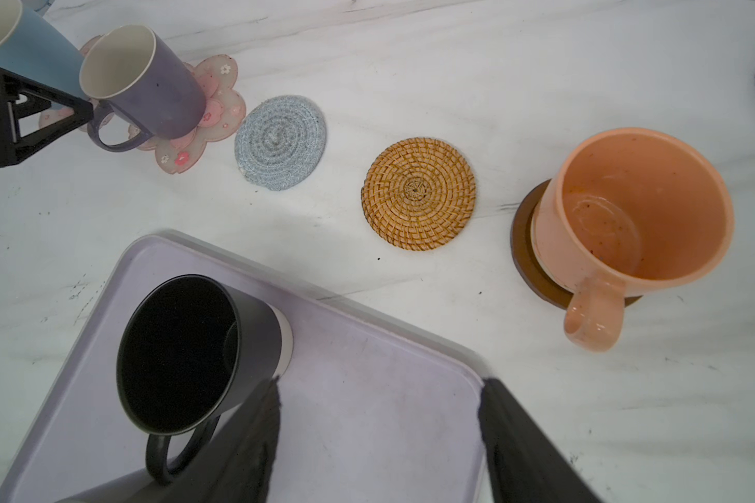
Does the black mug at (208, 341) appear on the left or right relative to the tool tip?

left

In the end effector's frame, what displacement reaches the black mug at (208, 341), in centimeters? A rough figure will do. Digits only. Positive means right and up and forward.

-15, -14, +15

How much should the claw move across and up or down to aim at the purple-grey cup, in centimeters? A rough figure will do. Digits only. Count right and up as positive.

-23, +4

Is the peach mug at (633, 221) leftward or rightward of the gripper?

right

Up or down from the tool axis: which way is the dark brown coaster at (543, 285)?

down

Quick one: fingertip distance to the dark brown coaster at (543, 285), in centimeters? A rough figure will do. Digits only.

23

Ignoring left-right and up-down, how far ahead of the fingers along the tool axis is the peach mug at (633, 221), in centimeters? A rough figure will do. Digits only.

18

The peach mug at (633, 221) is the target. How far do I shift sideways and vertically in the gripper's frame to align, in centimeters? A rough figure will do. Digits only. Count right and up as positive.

+20, -4

